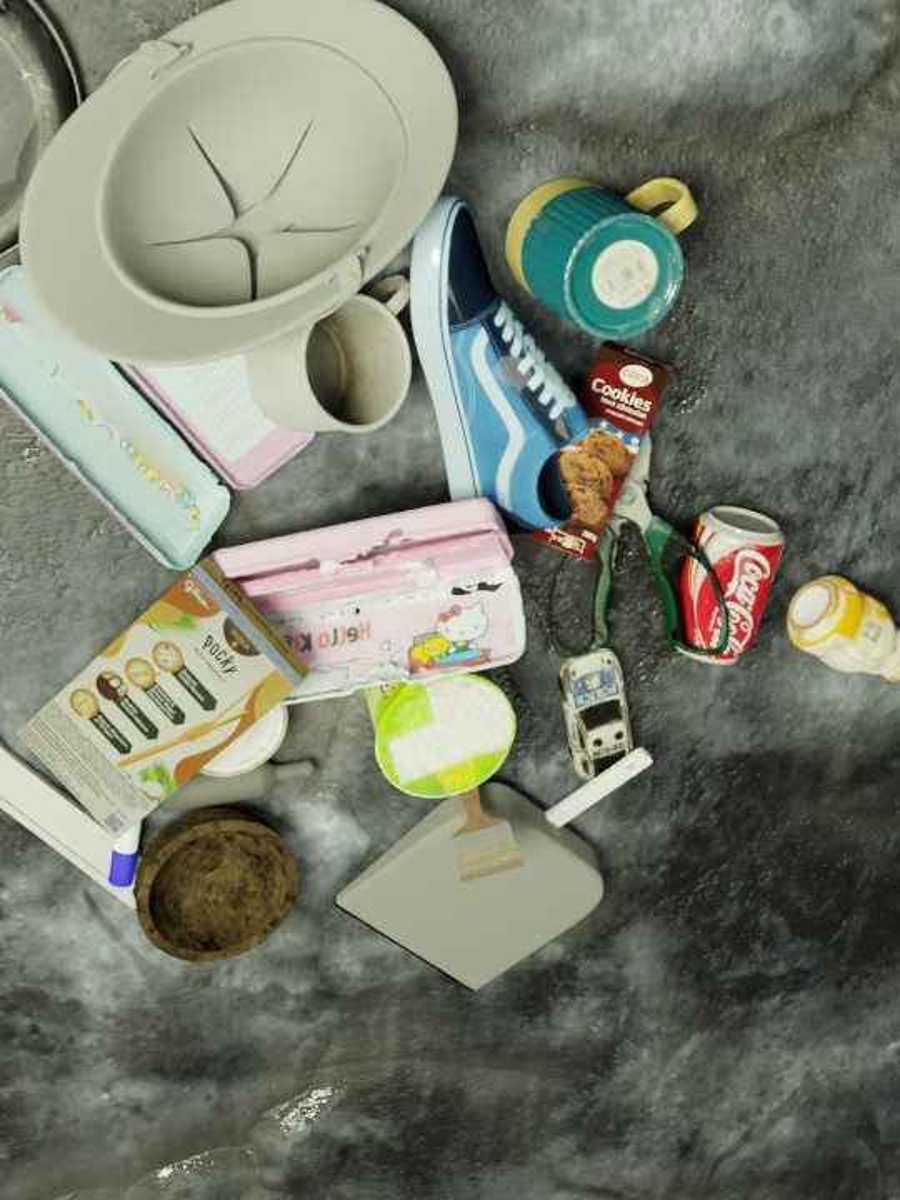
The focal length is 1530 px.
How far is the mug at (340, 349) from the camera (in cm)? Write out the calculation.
Edge pixels: (244, 354), (411, 354)
Physical span parallel to the image plane ≈ 10.5 cm
Apparent span = 411 − 244 = 167 px
Depth = focal length × physical span ÷ apparent span = 1530 × 10.5 ÷ 167 = 96.2 cm
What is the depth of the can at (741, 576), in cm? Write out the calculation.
Edge pixels: (749, 508), (698, 660)
Physical span parallel to the image plane ≈ 11.7 cm
Apparent span = √((749 − 698)² + (660 − 508)²) = 160 px
Depth = focal length × physical span ÷ apparent span = 1530 × 11.7 ÷ 160 = 111.9 cm
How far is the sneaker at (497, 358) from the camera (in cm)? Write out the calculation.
Edge pixels: (458, 198), (537, 530)
Physical span parallel to the image plane ≈ 21.9 cm
Apparent span = √((537 − 458)² + (530 − 198)²) = 341 px
Depth = focal length × physical span ÷ apparent span = 1530 × 21.9 ÷ 341 = 98.3 cm
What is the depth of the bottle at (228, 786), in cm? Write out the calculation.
Edge pixels: (168, 798), (314, 772)
Physical span parallel to the image plane ≈ 10.8 cm
Apparent span = √((314 − 168)² + (798 − 772)²) = 148 px
Depth = focal length × physical span ÷ apparent span = 1530 × 10.8 ÷ 148 = 111.6 cm
